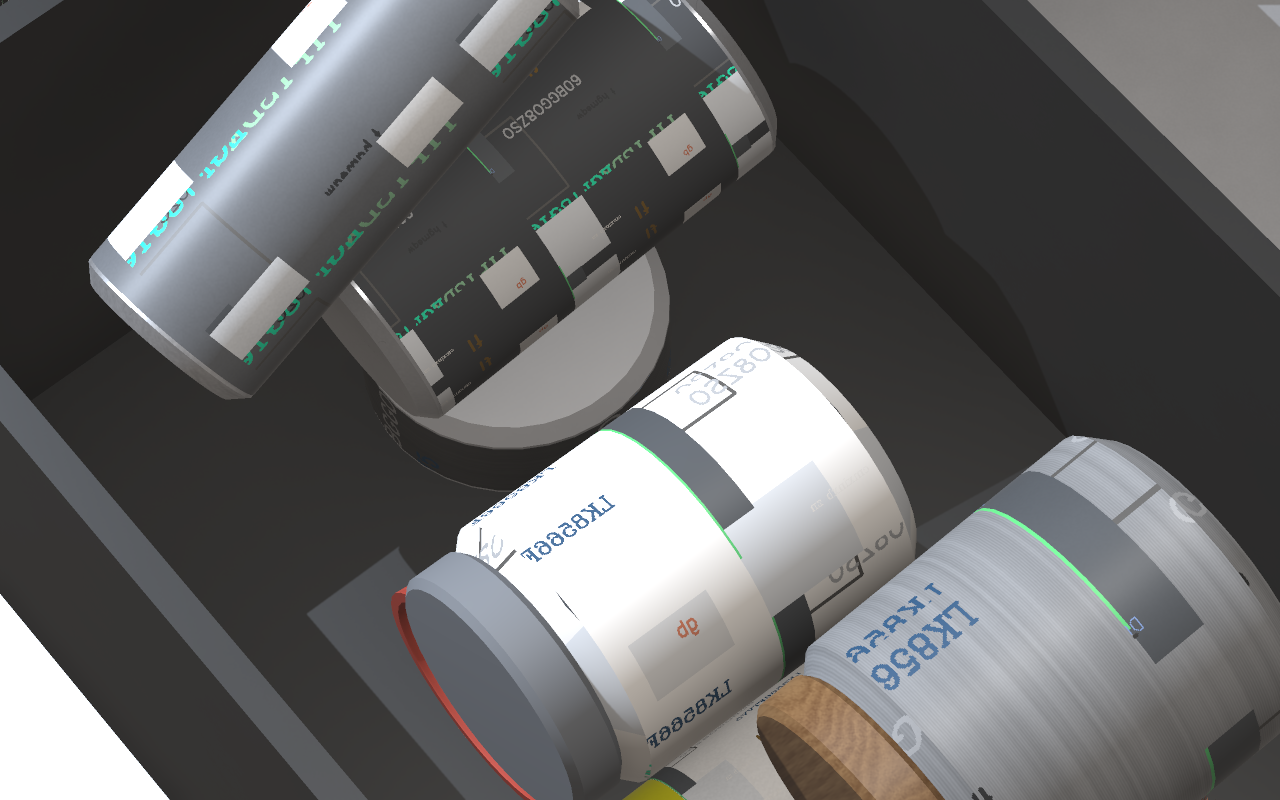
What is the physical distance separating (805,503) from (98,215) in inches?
9.03

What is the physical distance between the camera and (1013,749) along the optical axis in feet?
3.43

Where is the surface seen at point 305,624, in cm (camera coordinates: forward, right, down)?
(122.4, -9.0, 6.0)

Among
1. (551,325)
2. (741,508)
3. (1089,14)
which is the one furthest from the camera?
(1089,14)

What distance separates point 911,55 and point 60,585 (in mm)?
255

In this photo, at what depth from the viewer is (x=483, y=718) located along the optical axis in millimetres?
1113

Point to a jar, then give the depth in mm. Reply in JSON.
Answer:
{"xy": [662, 572], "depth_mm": 1077}

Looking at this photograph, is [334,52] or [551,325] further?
[551,325]

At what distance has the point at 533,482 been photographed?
1.10 metres

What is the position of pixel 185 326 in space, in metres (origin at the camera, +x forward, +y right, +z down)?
(1.115, -0.111, -0.018)

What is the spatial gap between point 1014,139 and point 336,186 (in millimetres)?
172

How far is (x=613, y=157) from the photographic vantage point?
3.837 ft

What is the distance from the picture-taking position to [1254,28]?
4.282 ft

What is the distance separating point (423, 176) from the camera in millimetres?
1127

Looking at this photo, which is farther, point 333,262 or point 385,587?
point 385,587

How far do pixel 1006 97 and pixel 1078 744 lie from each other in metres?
0.18

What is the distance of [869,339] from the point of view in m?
1.26

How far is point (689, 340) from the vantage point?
4.134 ft
